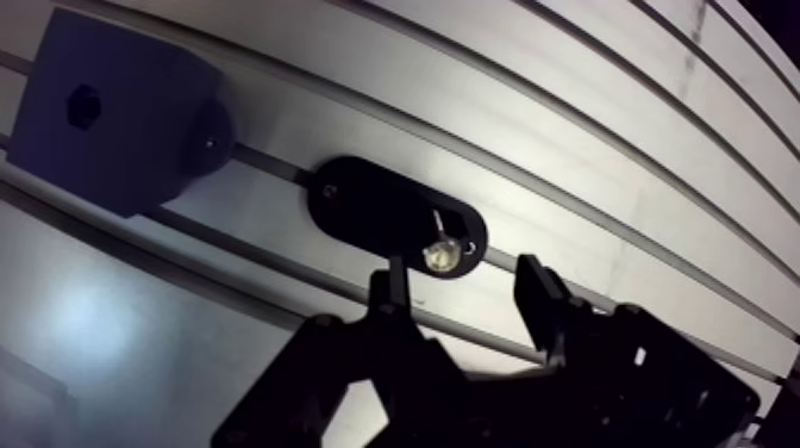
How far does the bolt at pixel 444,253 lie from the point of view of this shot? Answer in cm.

Approx. 23.3 cm.

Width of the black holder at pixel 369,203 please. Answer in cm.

Approx. 4.5 cm.

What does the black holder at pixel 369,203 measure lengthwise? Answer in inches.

Approx. 4.2 in.

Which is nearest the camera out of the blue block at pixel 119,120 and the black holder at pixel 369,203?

The blue block.

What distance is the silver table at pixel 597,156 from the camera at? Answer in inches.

Approx. 10.3 in.

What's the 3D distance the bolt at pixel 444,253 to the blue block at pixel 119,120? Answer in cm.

Approx. 16.7 cm.

